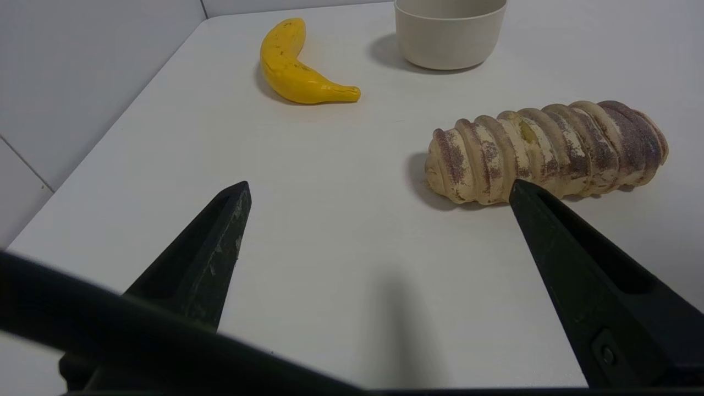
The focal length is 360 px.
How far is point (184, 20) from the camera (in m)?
0.505
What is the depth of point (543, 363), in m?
0.165
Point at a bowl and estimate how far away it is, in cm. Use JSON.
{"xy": [450, 32], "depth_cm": 32.9}
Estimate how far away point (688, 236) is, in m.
0.205
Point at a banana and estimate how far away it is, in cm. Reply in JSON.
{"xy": [294, 68], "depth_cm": 33.3}
